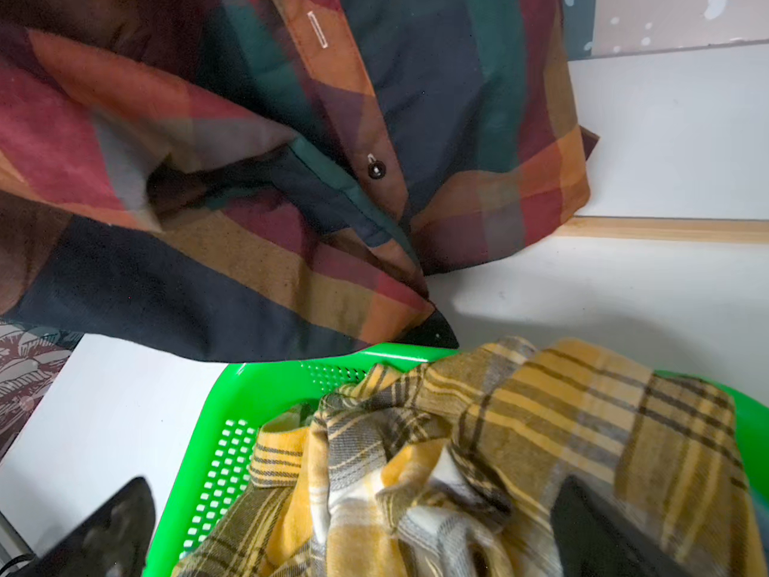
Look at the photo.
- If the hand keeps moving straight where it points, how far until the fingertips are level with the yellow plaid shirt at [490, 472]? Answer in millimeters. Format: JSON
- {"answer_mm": 70}
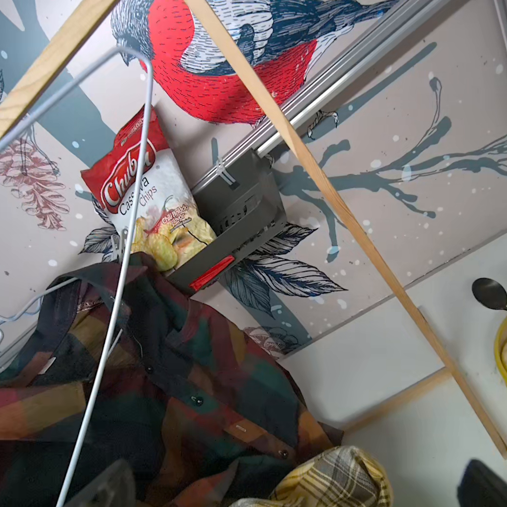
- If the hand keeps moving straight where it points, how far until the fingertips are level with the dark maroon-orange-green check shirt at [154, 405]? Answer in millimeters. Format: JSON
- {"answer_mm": 274}
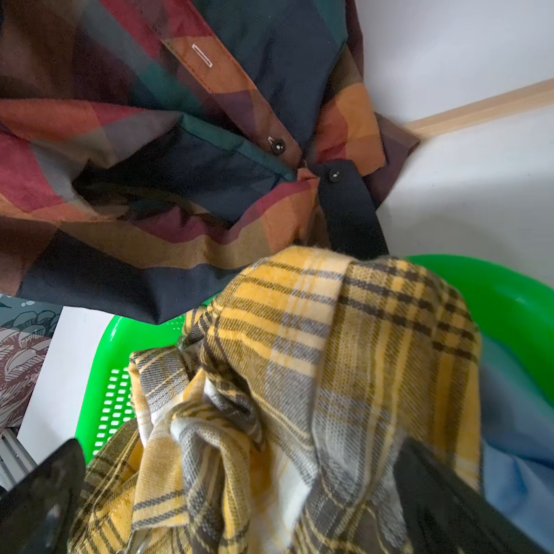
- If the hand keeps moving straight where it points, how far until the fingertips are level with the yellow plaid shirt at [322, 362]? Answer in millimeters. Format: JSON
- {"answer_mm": 40}
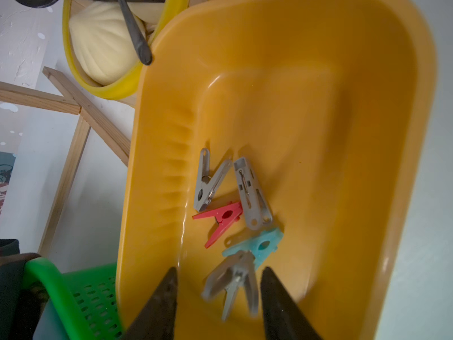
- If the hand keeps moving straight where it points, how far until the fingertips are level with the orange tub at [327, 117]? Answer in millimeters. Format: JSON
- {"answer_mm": 79}
